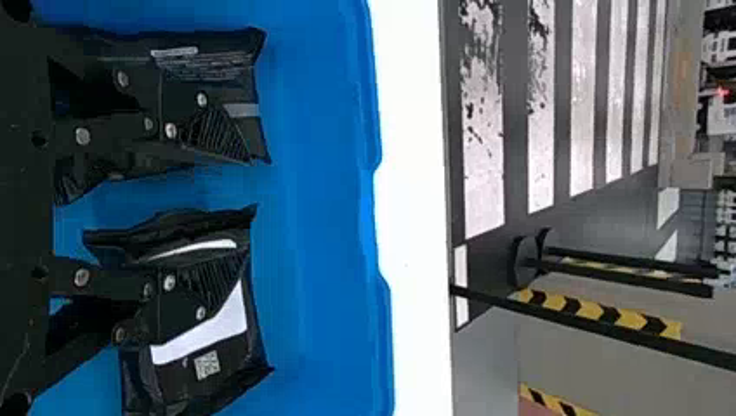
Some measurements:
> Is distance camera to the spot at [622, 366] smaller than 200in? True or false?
true
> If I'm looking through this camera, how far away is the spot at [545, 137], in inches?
approx. 98in
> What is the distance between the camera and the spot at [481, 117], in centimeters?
approx. 192cm
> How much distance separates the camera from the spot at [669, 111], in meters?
approx. 5.28m
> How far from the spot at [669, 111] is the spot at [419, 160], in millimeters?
approx. 6578mm
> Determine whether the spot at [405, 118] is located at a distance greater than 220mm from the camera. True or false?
true
